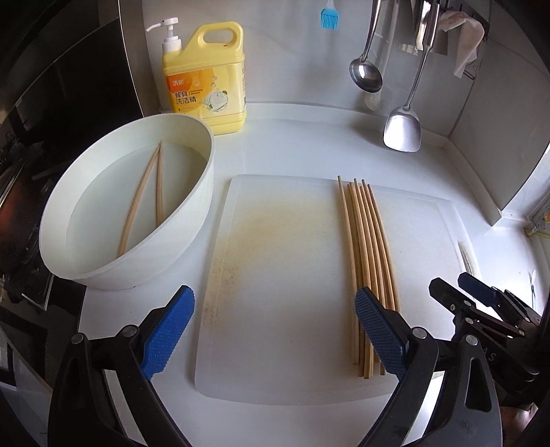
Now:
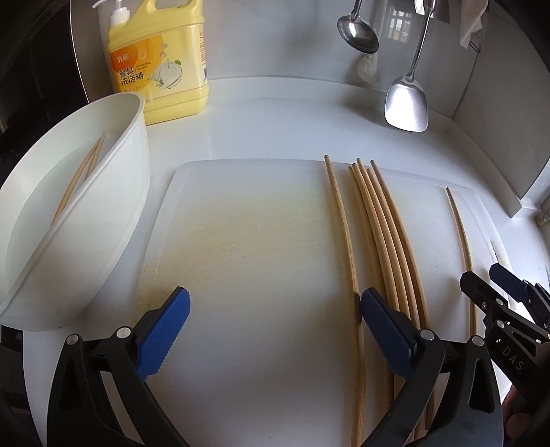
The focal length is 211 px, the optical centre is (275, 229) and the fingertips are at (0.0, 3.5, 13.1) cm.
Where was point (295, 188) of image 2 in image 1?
[315, 200]
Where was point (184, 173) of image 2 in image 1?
[238, 183]
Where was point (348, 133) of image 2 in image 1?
[353, 155]
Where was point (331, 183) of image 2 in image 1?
[341, 198]
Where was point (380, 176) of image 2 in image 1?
[370, 192]
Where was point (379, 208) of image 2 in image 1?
[365, 220]
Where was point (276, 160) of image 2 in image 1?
[303, 178]
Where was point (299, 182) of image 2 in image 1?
[317, 196]
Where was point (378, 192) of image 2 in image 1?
[366, 207]
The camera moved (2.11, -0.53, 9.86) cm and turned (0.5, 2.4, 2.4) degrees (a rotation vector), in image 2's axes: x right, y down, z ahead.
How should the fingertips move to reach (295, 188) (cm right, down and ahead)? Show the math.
Same point in image 1: (315, 200)
Lens distortion: too large to triangulate
Estimated depth: about 16.8 cm
Right of the camera = (x - centre x) * depth / focal length = (295 - 275) * 16.8 / 211 = 1.6 cm
Down from the camera = (y - centre y) * depth / focal length = (188 - 229) * 16.8 / 211 = -3.3 cm
Offset = (right, down, depth) - fingertips = (1.6, -3.3, 16.8) - (0.0, 3.5, 13.1) = (1.6, -6.8, 3.7) cm
If I closed now, would that point be between the fingertips? no
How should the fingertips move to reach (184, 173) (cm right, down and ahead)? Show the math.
Same point in image 1: (238, 183)
Lens distortion: too large to triangulate
Estimated depth: about 17.5 cm
Right of the camera: about -8.3 cm
Down from the camera: about -5.1 cm
Offset = (right, down, depth) - fingertips = (-8.3, -5.1, 17.5) - (0.0, 3.5, 13.1) = (-8.3, -8.6, 4.4) cm
If I closed now, would that point be between the fingertips? no
